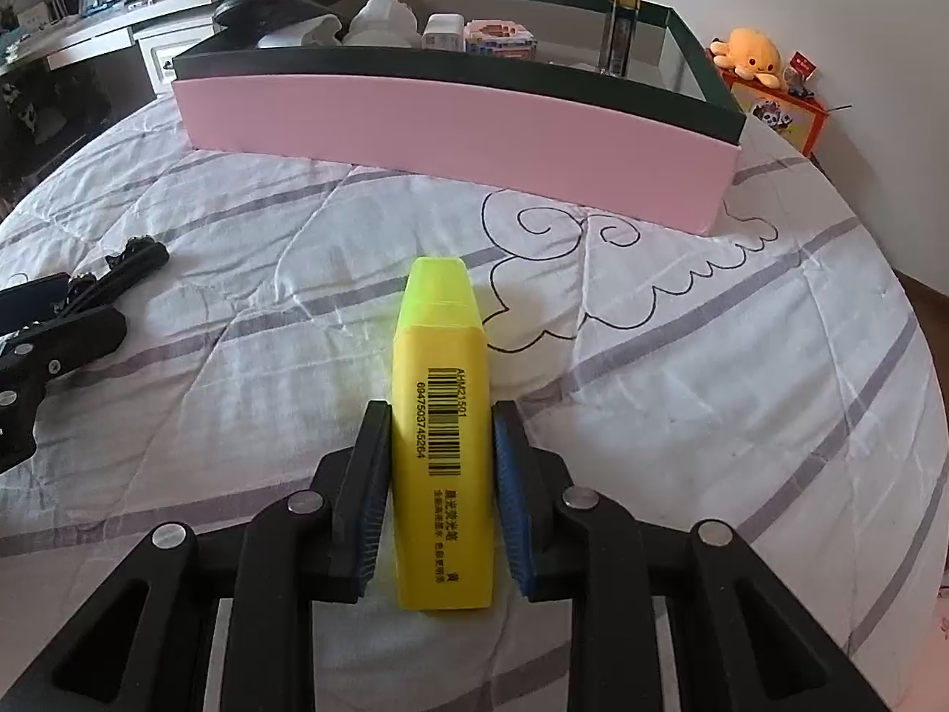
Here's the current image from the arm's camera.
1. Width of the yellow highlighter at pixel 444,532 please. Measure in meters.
0.023 m.
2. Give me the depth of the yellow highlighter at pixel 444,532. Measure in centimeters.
9.2 cm.
